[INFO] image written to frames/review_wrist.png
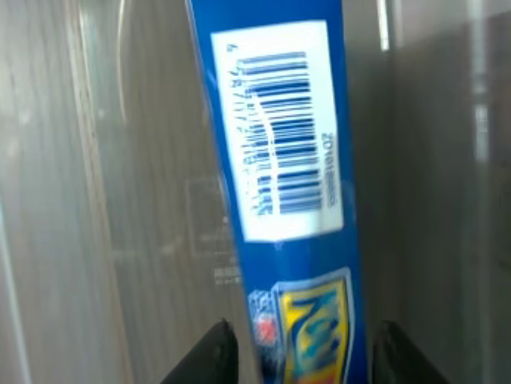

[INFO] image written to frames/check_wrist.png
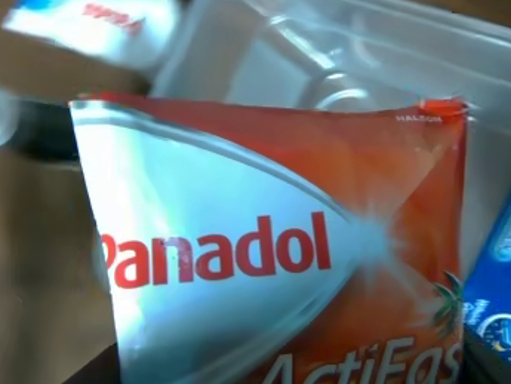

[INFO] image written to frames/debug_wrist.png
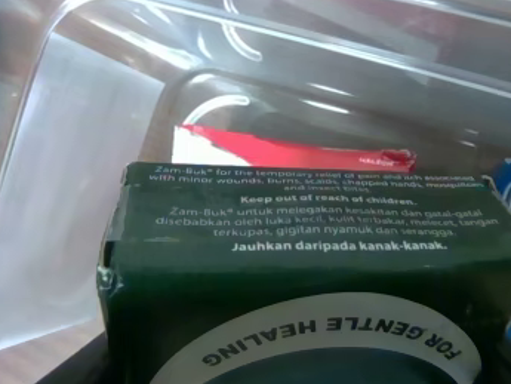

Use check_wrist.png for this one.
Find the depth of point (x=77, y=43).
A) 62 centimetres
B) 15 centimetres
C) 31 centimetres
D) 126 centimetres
C)

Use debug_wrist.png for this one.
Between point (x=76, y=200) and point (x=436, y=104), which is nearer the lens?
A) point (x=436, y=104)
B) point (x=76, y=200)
A)

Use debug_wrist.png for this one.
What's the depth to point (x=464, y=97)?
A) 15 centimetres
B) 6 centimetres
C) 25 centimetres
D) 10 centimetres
A)

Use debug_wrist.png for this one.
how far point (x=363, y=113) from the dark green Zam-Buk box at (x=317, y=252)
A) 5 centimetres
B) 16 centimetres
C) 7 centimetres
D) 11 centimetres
D)

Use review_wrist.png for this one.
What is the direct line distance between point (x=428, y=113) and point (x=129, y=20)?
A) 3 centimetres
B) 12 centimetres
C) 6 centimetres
B)

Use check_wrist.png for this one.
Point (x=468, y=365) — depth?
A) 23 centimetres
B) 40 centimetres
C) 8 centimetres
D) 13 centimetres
C)

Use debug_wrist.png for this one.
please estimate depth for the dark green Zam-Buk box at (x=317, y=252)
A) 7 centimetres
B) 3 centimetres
A)

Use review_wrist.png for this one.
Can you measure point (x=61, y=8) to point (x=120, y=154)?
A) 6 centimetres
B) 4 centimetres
A)

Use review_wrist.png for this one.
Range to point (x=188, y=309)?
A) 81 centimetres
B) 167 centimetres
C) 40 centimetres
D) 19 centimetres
D)

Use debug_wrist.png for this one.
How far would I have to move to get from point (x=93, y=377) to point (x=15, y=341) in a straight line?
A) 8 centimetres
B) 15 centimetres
B)

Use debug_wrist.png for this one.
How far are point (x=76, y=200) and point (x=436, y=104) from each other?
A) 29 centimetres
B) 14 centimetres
B)

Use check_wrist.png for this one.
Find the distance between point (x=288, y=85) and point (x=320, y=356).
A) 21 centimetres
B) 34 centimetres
A)

